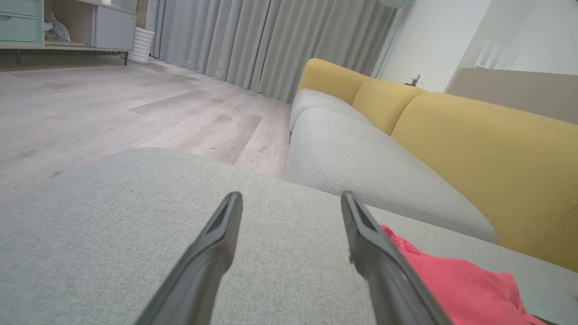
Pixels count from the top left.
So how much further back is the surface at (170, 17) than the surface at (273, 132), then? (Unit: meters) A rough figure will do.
1.3 metres
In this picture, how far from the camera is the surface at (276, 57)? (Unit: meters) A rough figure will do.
3.5 metres
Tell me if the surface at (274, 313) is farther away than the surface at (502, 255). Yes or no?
No
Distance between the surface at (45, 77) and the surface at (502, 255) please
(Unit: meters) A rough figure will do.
2.3 metres
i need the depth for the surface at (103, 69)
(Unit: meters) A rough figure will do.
2.1 metres
